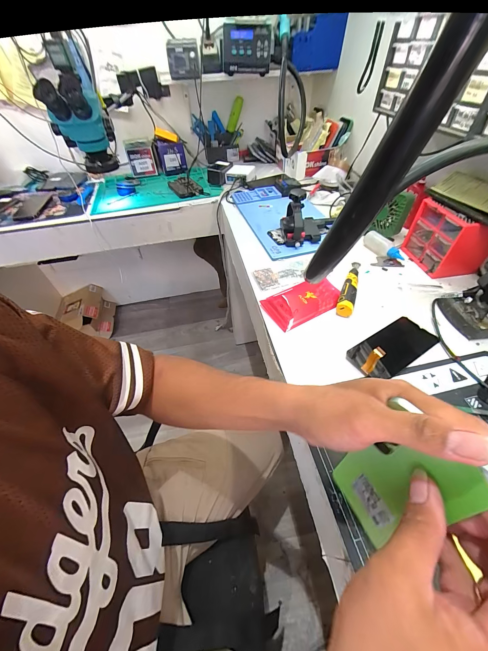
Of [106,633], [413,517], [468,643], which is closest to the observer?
[468,643]

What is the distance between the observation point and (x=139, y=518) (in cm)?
30.9

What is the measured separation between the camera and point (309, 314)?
0.485 m

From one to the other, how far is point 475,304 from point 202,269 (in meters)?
1.272

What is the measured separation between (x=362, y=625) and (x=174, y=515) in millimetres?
388

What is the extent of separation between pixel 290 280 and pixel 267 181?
0.545 metres

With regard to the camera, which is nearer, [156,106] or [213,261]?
[156,106]

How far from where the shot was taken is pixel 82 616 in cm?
19.0

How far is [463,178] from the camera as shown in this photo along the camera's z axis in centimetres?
49.6

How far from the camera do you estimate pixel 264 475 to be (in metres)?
0.545

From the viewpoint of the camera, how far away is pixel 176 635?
359mm

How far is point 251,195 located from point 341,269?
0.432 m

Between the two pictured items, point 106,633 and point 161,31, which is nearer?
point 106,633

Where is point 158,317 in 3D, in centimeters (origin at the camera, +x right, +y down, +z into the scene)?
(-53.4, -5.2, 158.8)

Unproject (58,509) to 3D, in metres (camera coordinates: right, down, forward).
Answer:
(-0.136, 0.134, 0.185)

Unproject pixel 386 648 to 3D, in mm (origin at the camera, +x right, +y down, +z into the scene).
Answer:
(68, 155, 121)

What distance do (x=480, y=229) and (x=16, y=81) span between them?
46.77 inches

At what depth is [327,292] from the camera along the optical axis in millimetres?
500

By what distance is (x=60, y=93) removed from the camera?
51.7 centimetres

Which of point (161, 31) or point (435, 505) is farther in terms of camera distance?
point (161, 31)

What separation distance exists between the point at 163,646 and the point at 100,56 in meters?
1.212

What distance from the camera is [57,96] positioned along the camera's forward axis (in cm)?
52.3

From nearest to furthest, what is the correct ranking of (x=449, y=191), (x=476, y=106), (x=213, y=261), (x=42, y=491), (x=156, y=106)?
(x=42, y=491) < (x=476, y=106) < (x=449, y=191) < (x=156, y=106) < (x=213, y=261)
